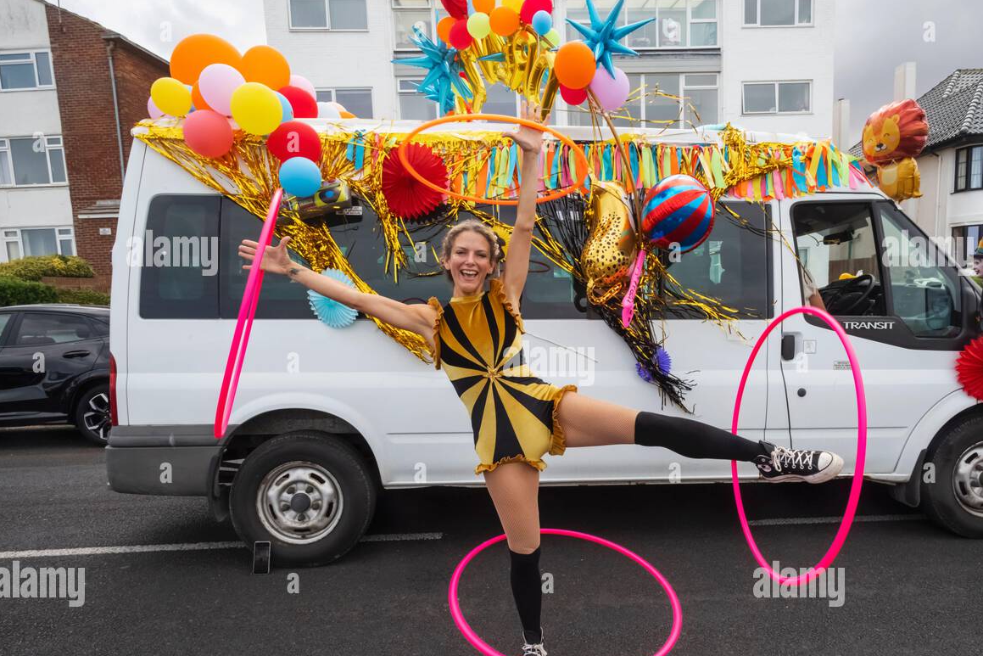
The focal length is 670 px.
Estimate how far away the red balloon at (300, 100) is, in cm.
443.4
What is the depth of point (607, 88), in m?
3.727
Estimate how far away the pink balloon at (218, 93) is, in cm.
384.0
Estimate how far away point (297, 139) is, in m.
3.820
